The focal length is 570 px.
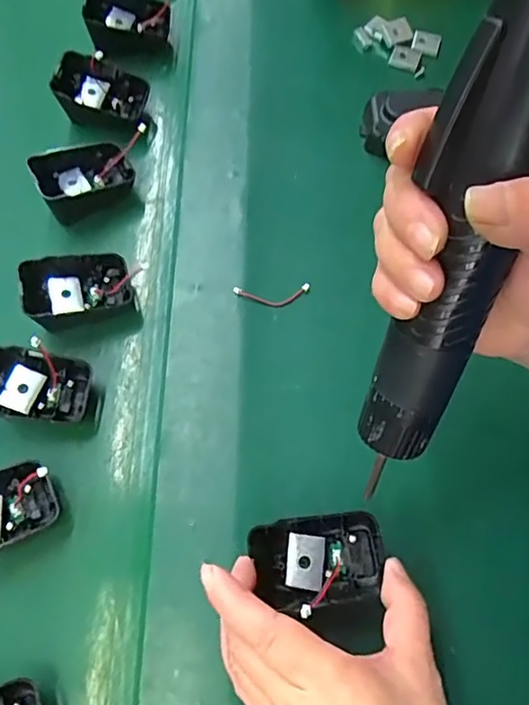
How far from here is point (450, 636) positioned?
12.47 inches

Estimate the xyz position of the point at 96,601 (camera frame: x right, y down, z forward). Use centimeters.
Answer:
(-9.9, 14.6, 33.3)

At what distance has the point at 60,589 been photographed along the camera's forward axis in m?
0.336

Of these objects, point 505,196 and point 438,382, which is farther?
point 438,382

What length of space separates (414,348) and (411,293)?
0.092 feet

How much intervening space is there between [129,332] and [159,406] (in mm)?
64

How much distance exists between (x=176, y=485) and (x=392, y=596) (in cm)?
14.2

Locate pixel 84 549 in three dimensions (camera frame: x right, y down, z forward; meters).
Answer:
(-0.109, 0.119, 0.343)

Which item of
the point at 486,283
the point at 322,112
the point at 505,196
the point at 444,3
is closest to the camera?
the point at 505,196

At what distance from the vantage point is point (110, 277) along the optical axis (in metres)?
0.395

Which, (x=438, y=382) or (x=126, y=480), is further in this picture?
(x=126, y=480)

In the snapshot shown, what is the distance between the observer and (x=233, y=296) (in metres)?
0.389

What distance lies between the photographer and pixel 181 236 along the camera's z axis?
0.412 m

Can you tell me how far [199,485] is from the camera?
346 mm

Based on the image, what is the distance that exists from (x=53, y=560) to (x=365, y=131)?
37.1 cm

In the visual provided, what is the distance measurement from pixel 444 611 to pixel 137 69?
0.453 meters

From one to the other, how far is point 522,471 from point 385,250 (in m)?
0.199

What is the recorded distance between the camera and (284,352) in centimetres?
37.6

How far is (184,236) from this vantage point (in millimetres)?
411

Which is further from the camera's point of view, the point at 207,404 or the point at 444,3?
the point at 444,3

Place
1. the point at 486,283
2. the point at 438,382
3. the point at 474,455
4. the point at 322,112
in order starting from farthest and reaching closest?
the point at 322,112 → the point at 474,455 → the point at 438,382 → the point at 486,283

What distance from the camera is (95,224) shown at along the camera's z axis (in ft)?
1.407

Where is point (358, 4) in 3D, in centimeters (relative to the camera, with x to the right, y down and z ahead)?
(8.1, -30.0, 49.0)
